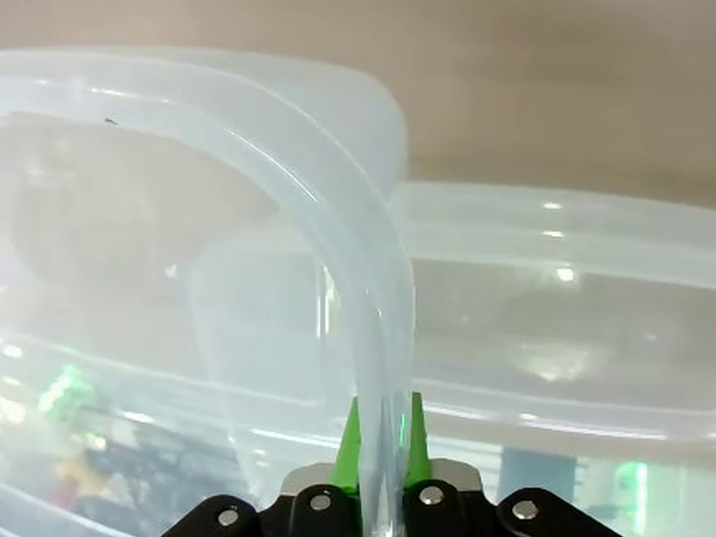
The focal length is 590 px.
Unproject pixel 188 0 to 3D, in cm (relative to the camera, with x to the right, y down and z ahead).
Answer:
(-9.0, -14.2, 28.6)

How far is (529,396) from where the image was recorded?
36.0 centimetres

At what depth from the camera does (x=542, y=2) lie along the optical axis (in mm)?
240

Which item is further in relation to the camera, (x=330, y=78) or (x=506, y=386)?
(x=506, y=386)

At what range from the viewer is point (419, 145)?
295mm

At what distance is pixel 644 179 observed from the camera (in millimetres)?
268

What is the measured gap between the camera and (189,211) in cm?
33.5

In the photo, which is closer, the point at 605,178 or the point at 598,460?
the point at 605,178

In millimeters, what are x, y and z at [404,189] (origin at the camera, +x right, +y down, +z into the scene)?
(24, -41, 307)

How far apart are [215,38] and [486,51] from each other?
0.457 feet

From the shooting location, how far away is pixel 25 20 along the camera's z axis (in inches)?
12.45

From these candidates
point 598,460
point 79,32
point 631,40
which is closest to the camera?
point 631,40

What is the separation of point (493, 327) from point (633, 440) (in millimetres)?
130

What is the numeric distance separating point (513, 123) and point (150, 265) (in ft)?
0.756

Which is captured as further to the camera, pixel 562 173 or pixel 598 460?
pixel 598 460

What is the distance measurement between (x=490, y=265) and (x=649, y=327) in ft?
0.325

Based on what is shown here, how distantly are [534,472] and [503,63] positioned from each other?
0.925ft

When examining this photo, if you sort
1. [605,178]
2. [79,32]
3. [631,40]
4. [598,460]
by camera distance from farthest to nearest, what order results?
[598,460] > [79,32] > [605,178] > [631,40]

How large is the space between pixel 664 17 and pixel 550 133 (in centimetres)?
7.9

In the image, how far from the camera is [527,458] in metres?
0.390

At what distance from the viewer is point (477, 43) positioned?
260mm

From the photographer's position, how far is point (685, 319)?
29.9 cm

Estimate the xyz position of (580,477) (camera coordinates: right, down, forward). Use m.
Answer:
(0.158, 0.147, 0.385)
